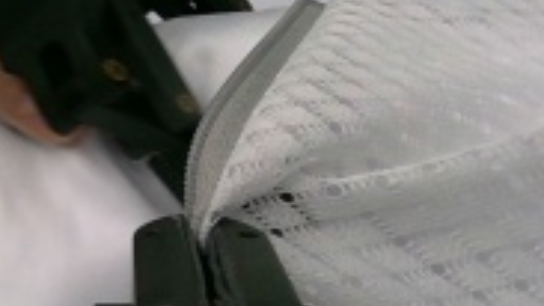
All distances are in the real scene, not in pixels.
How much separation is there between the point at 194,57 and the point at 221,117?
3.5cm

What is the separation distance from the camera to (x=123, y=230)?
6.23 inches

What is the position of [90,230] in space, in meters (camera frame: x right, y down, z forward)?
(-0.046, 0.019, 0.158)

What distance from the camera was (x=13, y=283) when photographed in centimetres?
15.3

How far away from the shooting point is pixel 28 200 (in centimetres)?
16.2

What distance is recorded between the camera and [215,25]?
0.182m

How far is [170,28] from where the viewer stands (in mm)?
179

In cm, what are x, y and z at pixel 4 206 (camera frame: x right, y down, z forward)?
(-7.0, 1.4, 16.1)

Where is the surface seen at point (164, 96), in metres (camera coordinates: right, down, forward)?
(-0.024, -0.013, 0.144)

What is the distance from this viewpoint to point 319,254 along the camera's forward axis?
175mm

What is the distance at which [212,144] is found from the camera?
0.448ft

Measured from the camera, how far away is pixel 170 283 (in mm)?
84

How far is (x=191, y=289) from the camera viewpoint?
84 millimetres
